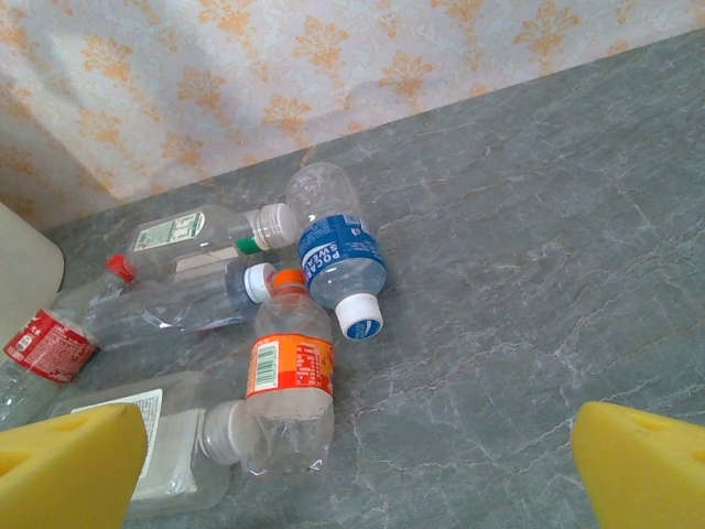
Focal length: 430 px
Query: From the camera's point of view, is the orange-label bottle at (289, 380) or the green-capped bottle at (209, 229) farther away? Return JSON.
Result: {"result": "green-capped bottle"}
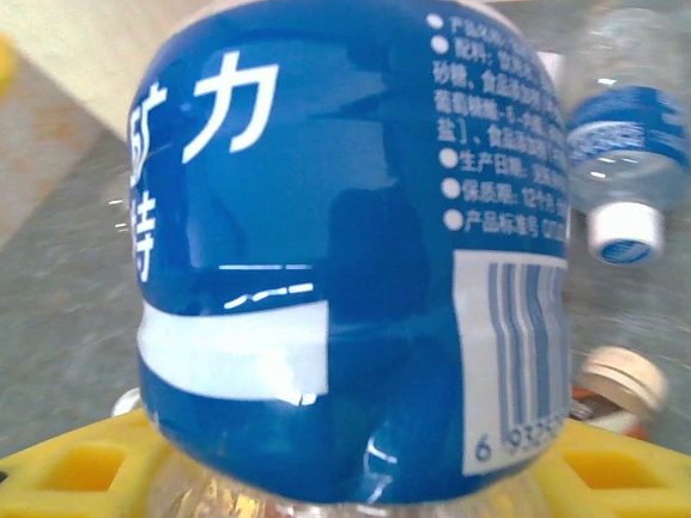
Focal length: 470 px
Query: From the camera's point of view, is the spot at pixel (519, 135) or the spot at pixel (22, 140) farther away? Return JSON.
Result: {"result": "spot at pixel (22, 140)"}
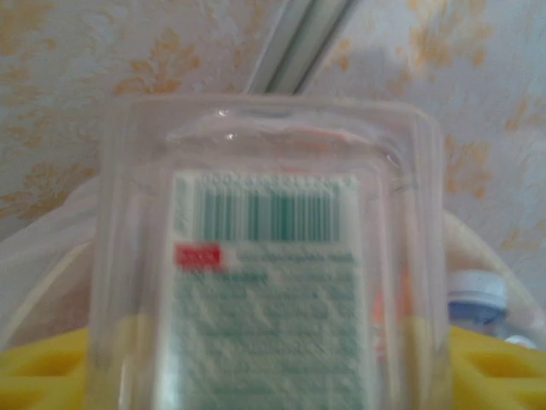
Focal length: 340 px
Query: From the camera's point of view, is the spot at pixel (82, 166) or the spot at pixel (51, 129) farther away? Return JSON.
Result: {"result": "spot at pixel (82, 166)"}
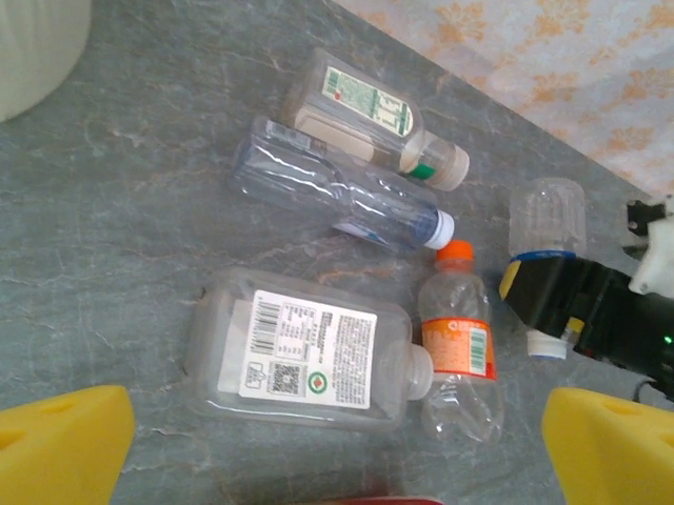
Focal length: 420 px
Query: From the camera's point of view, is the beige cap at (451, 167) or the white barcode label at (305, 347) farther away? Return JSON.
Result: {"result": "beige cap"}
